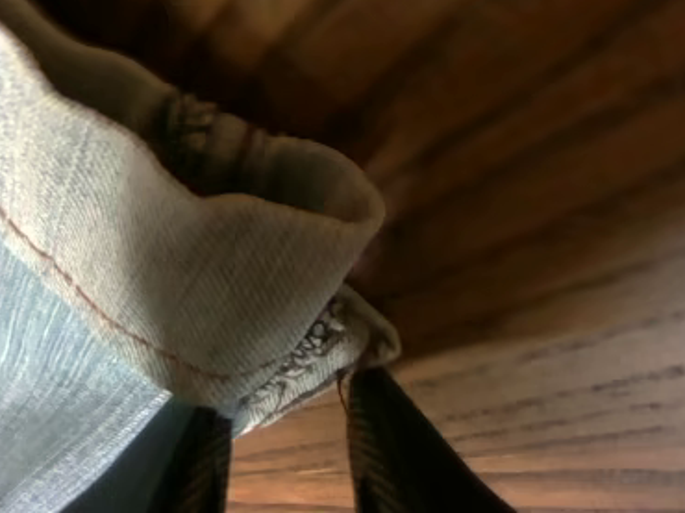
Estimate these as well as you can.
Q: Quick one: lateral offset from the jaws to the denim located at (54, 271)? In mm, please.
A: 39 mm to the left
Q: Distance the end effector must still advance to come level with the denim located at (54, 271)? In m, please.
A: 0.012 m
